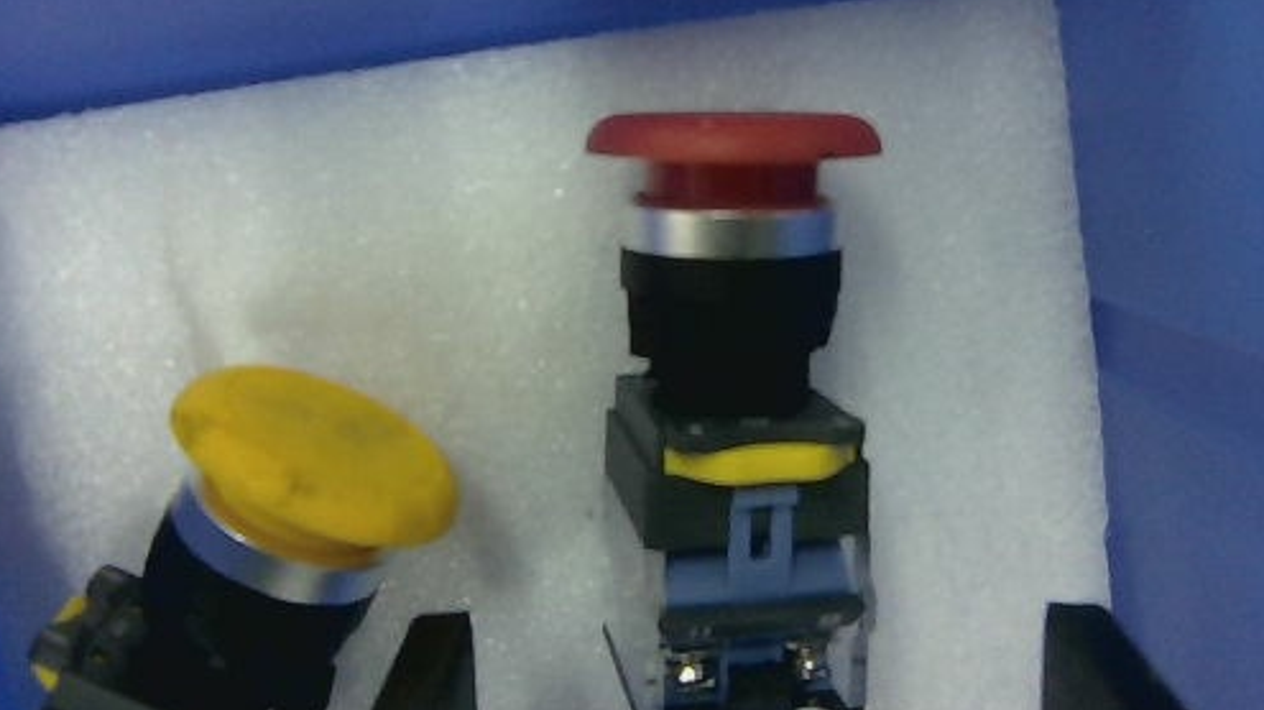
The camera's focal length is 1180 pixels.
With image rows numbered from the top starting at zero, is the row number of the red-capped button located at (713, 159) smaller than that of the yellow-capped button located at (323, 473)?
Answer: yes
Taking horizontal pixel position as a number rising toward the right, does the red-capped button located at (713, 159) score higher than the yellow-capped button located at (323, 473)?
Answer: yes
With 12 o'clock as straight ahead, which is closer to the direction of the yellow-capped button located at (323, 473) for a viewer at the camera looking where it looks: 3 o'clock or 9 o'clock?
Answer: 9 o'clock
